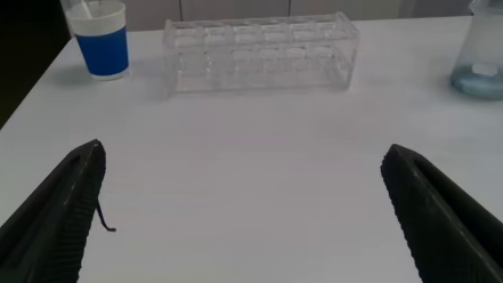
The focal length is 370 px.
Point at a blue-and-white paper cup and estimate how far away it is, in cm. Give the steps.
Location: (99, 31)
Endpoints: (95, 1), (100, 79)
Span in the image = √((100 − 95)² + (79 − 1)²) = 78 px
Real span ≈ 10.7 cm
Depth = focal length × real span / span in the image = 370 × 10.7 / 78 = 50.8 cm
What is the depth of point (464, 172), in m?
0.351
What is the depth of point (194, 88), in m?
0.500
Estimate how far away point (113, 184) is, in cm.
36.6
